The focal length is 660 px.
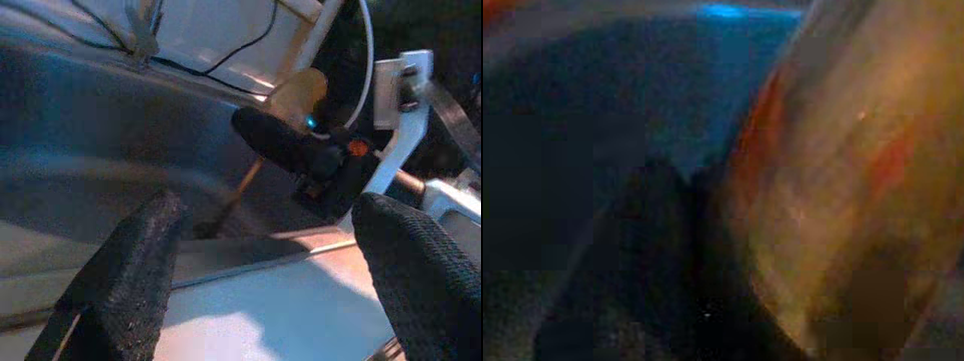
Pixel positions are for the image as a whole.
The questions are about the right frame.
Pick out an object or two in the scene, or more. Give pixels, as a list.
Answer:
- wooden spoon [890, 109]

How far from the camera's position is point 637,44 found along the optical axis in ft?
1.26

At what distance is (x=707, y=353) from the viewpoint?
6.9cm

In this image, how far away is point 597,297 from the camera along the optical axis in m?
0.06

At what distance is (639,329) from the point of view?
2.43 inches

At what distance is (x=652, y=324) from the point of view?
0.06m

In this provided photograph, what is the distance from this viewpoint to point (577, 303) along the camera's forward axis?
65mm

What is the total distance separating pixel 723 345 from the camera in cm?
6.7

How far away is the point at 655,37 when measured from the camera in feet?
1.27
